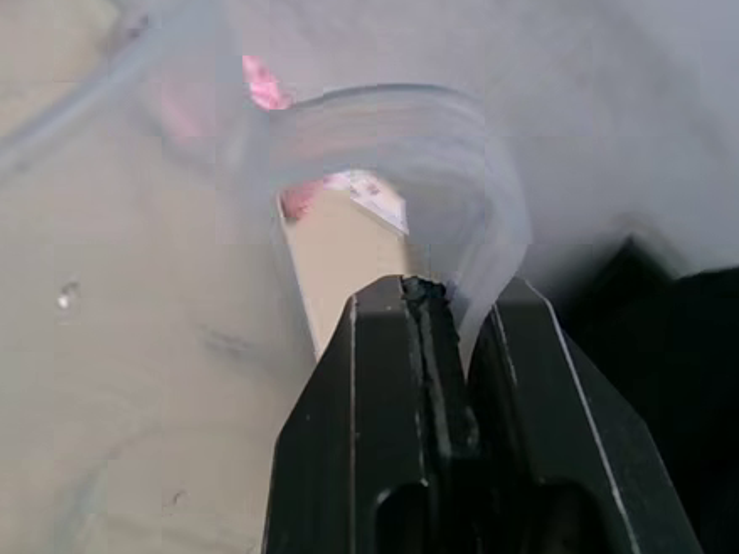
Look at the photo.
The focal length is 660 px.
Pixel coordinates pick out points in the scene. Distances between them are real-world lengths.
**Question:** Report the point-to-point distance between the point at <600, 197> and the point at <507, 546>. Roughly is fine. Tell me briefly.
**Answer:** Roughly 86 cm.

**Question:** Tell me how far into the scene the point at <507, 546> sits, measured from the camera. Roughly is fine. Tell me briefly.
**Answer:** That's 6 cm.

**Question:** Which is at less depth: the point at <655, 192> or the point at <425, 346>? Tell me briefly.
**Answer:** The point at <425, 346> is in front.

**Question:** Tell me how far into the scene the point at <600, 197> sits, measured from the camera. Roughly is fine. Tell me briefly.
**Answer:** It's 86 cm away.

**Question:** What's the distance to the point at <339, 7> from the camera position? Roughly is fine. Tell me briefly.
**Answer:** Depth: 66 cm.

**Question:** Can you tell how far the point at <504, 319> is from the camera? Roughly is fine. Tell me briefly.
**Answer:** Close to 7 cm.

**Question:** Quick one: depth of the point at <571, 393>? Roughly is fine. Tell me briefly.
**Answer:** Around 6 cm.

